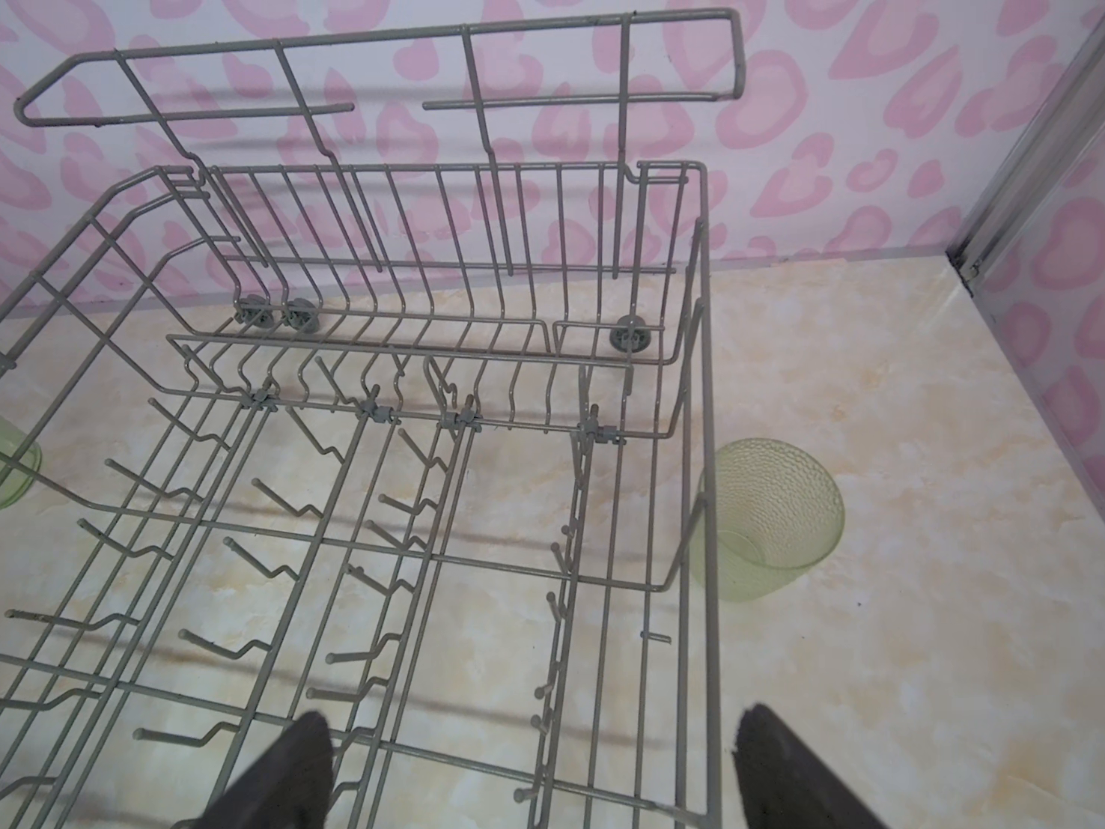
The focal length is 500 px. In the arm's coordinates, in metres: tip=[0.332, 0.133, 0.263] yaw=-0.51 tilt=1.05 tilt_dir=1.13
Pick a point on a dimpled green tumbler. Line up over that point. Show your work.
Dimpled green tumbler: pixel (779, 497)
Spot straight below the gripper: (568, 782)
Offset right in the picture ≈ 0.142 m
Offset up in the picture ≈ 0.141 m
Picture right, in the arm's axes = (cos(yaw), sin(yaw)) = (cos(-0.51), sin(-0.51)) = (0.873, -0.488)
Picture up, in the arm's axes = (-sin(yaw), cos(yaw)) = (0.488, 0.873)
Move = offset right * picture right + offset up * picture up = 0.142 * (0.873, -0.488) + 0.141 * (0.488, 0.873) = (0.193, 0.054) m
New position = tip + move = (0.332, 0.133) + (0.193, 0.054) = (0.525, 0.187) m
Length of the move = sqrt(0.193^2 + 0.054^2) = 0.200 m
Lined up before the move (within 0.02 m)? 0.200 >= 0.02, so no
